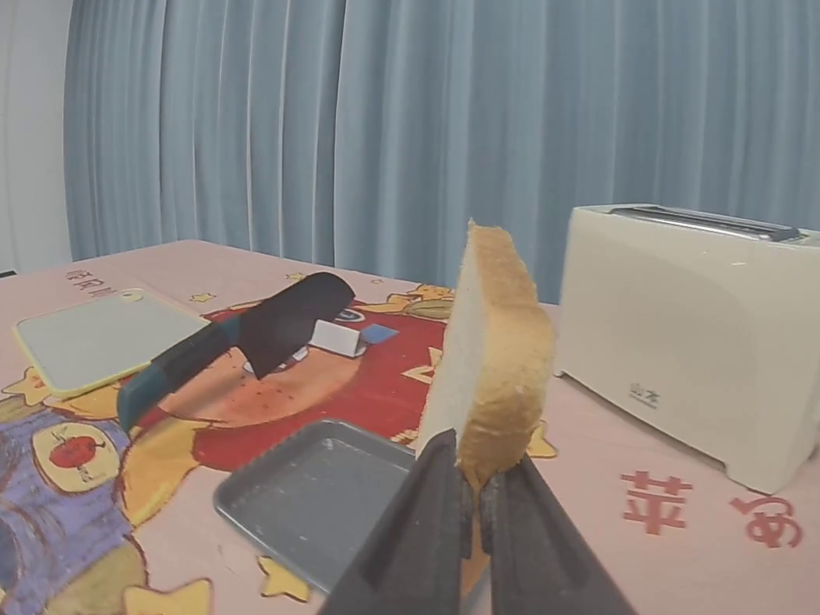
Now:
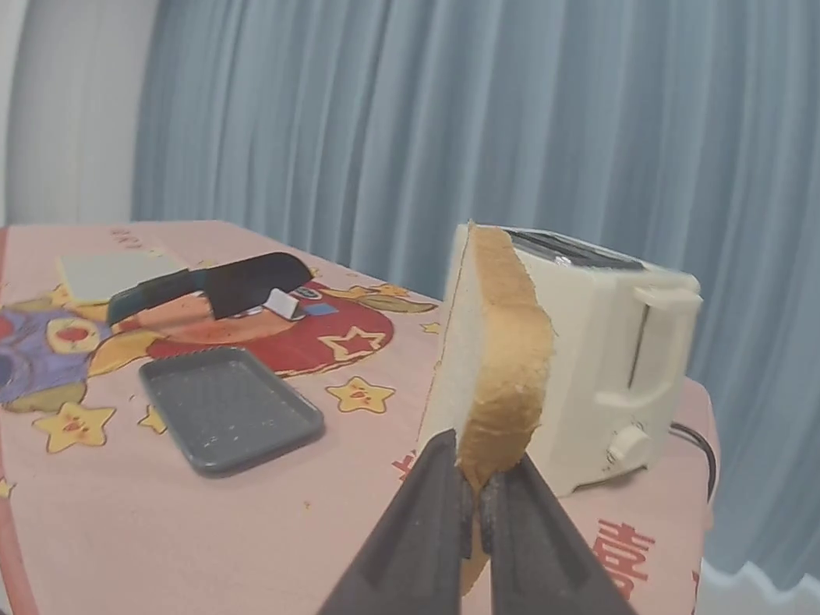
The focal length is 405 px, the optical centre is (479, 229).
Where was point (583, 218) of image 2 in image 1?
[586, 183]
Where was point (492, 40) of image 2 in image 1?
[469, 8]
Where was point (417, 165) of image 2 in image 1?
[398, 150]
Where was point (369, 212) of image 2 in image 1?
[348, 208]
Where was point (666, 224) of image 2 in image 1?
[673, 177]
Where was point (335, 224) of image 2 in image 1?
[310, 226]
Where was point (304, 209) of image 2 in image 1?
[270, 213]
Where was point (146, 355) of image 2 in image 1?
[201, 464]
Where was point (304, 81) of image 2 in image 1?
[252, 73]
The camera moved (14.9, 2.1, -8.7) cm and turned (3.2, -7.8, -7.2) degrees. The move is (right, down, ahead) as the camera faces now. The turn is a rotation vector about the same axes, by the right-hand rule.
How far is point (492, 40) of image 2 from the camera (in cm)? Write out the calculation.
In image 1: (469, 8)
Lens distortion: too large to triangulate
Depth by eye ≈ 112.7 cm
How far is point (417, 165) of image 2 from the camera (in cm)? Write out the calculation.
In image 1: (398, 150)
Lens distortion: small
With the camera's turn undone = (398, 150) rotated by (-3.2, 7.8, 7.2) degrees = (463, 168)
Parallax in x = 463 - 417 = 46 px
Pixels from centre = 463 - 479 = -16 px
Depth = (focal length * move right - pixels from centre * move ahead) / parallax = (405 * 14.9 - (-16) * (-8.7)) / 46 = (6034.5 - 139.2) / 46 = 5895.3 / 46 = 128.2 cm
